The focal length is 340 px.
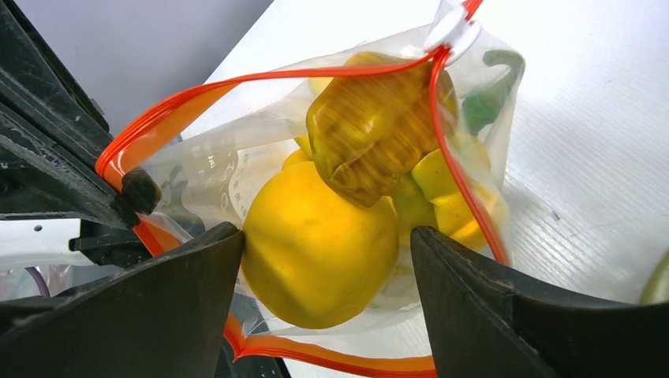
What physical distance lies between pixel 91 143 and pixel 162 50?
20.80 inches

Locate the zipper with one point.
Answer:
[237,83]

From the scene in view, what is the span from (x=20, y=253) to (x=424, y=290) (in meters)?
0.412

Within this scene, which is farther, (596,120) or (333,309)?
(596,120)

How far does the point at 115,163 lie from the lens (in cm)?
10.5

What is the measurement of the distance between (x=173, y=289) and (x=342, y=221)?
6.2 centimetres

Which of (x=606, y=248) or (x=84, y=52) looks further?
(x=84, y=52)

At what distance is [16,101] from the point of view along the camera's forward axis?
4.04 inches

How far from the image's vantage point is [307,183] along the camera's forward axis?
0.133 meters

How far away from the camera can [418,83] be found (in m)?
0.126

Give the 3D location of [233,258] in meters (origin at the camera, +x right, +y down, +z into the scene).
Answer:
(-0.039, 0.028, 0.133)

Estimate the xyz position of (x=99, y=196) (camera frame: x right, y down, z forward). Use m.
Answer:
(-0.071, 0.003, 0.103)

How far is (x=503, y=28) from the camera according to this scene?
0.341 metres

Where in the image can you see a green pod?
(489,94)

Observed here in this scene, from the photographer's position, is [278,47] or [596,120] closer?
[596,120]

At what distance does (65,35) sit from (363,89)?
0.548m

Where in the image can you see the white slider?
[451,27]

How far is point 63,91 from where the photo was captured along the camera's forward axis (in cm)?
10.9

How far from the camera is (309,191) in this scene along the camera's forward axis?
131 millimetres

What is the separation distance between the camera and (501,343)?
0.236 feet
